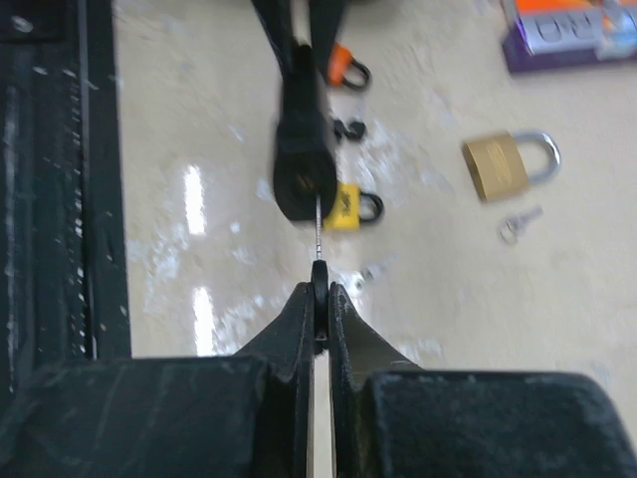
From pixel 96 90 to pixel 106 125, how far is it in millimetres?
43

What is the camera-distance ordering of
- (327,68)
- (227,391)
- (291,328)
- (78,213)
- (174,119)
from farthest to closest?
(174,119) → (78,213) → (327,68) → (291,328) → (227,391)

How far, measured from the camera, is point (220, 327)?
0.374m

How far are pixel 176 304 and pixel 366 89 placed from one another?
0.983ft

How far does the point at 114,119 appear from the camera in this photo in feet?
1.327

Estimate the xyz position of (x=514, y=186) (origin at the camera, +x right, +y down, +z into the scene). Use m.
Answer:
(0.193, -0.060, 0.401)

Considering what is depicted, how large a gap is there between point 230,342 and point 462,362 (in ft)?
0.740

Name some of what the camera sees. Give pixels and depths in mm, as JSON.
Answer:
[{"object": "brass padlock", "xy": [510, 164], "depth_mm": 403}, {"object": "key", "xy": [318, 275], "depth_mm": 144}]

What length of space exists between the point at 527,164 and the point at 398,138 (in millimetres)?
144

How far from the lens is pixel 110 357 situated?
1.195ft

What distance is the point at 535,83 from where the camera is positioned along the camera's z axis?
0.443 m

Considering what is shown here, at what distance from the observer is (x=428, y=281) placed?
0.394m

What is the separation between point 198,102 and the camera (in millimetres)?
413

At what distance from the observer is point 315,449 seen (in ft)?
1.177

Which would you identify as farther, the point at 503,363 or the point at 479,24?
the point at 479,24

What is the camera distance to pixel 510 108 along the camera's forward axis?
435mm

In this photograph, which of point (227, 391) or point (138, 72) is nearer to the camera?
point (227, 391)

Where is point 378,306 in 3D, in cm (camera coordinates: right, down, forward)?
(5.2, 6.0, 38.6)
